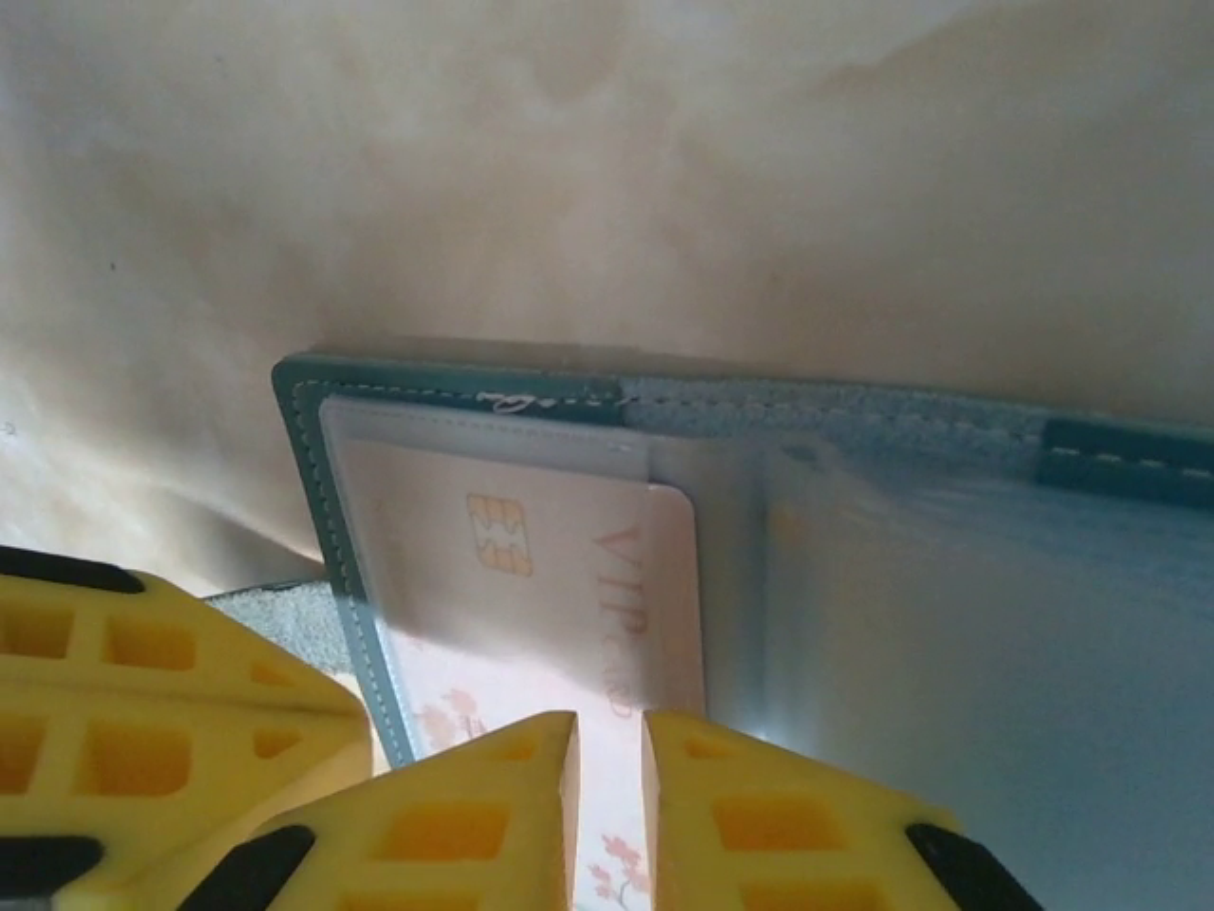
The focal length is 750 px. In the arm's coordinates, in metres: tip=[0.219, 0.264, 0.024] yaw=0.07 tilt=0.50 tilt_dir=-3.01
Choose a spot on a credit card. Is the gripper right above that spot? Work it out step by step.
Credit card: at (541, 572)
Spot straight below the gripper: (639, 705)
Error right in the image: about -0.015 m
Error up in the image: about 0.017 m
Image right, in the arm's axes = (cos(yaw), sin(yaw)) = (cos(0.07), sin(0.07)) = (0.998, 0.070)
Image up, in the arm's axes = (-sin(yaw), cos(yaw)) = (-0.070, 0.998)
Move = error right * image right + error up * image up = -0.015 * (0.998, 0.070) + 0.017 * (-0.070, 0.998) = (-0.016, 0.016) m
Goal = tip + move = (0.219, 0.264) + (-0.016, 0.016) = (0.203, 0.280) m
Length of the move = sqrt((-0.016)^2 + 0.016^2) = 0.023 m
Lined up (within 0.02 m)? 0.023 >= 0.02, so no
